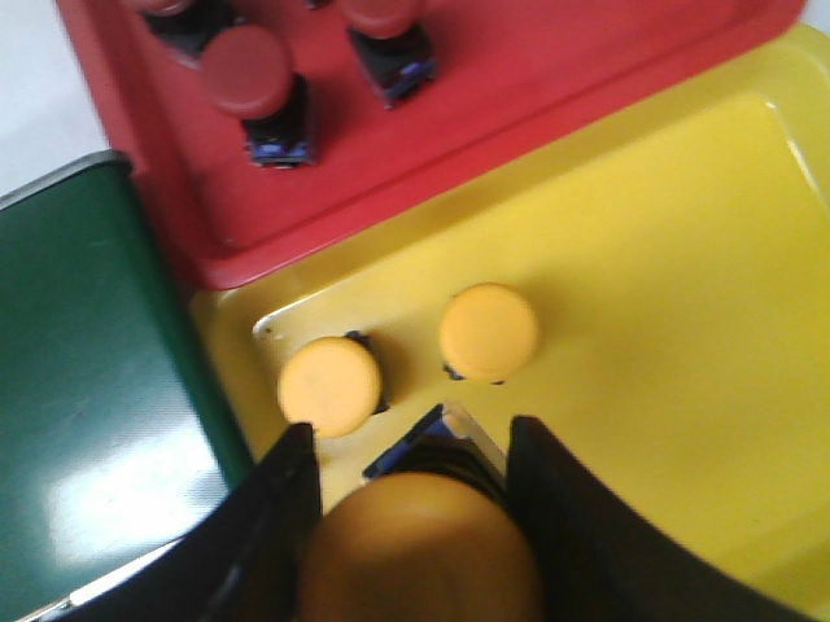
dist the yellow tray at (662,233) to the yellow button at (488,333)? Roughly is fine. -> 13 centimeters.
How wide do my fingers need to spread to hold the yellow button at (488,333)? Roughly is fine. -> 4 centimeters.
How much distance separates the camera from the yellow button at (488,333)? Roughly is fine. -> 24 centimeters.
